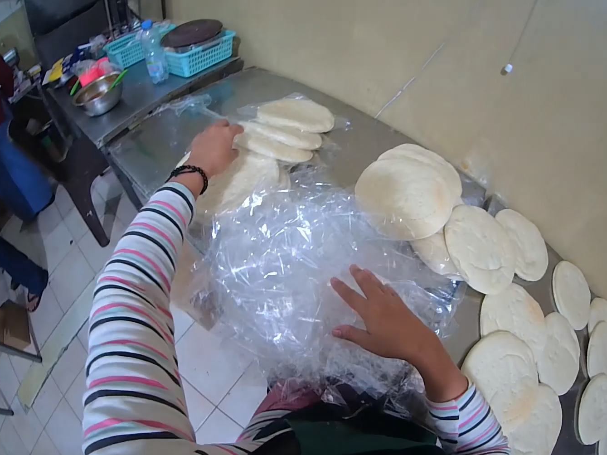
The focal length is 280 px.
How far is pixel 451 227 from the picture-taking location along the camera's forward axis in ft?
1.661

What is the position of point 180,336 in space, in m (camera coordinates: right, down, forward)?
(-0.517, 0.442, 1.008)

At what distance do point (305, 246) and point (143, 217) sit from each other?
0.790 feet

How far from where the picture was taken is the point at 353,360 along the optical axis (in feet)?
1.187

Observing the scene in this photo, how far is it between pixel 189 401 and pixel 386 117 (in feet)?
3.986

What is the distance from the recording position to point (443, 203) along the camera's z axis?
1.652ft

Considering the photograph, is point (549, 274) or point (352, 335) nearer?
point (352, 335)

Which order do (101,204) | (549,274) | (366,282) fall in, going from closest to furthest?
1. (366,282)
2. (549,274)
3. (101,204)

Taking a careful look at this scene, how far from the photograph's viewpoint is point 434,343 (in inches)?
11.17

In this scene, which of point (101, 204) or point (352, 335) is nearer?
point (352, 335)

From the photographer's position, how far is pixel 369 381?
34.9 cm

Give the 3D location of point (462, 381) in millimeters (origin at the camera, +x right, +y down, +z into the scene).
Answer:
(192, 184, 259)

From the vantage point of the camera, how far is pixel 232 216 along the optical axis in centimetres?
43.3

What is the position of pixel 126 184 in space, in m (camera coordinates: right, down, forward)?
(-0.561, -0.144, 0.746)

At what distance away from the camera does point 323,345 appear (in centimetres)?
36.5

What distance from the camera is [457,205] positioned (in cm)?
54.1

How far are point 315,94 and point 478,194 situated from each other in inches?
22.71

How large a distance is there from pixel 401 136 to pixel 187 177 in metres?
0.596

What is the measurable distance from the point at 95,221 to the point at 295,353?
3.758 ft

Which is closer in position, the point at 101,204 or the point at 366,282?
the point at 366,282

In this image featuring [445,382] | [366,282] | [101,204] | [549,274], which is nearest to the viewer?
[445,382]

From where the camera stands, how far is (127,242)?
0.259m

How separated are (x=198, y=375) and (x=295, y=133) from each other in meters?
0.938
